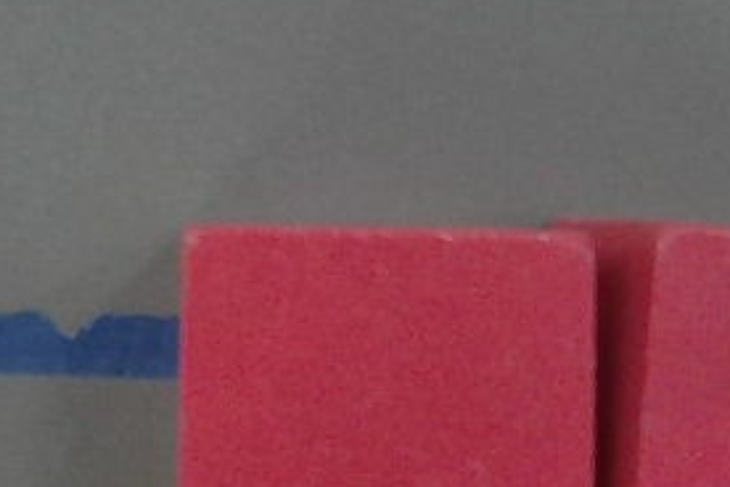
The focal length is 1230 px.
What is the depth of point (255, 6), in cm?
19.8
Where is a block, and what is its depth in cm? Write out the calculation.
Position in the image: (387, 427)
Opposite edges: (181, 444), (591, 444)
Span in the image = 591 - 181 = 410 px
Actual span ≈ 5.0 cm
Distance from the camera = focal length × actual span / span in the image = 1230 × 5.0 / 410 = 15.0 cm
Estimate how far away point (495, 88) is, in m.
0.20
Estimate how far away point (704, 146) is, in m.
0.20
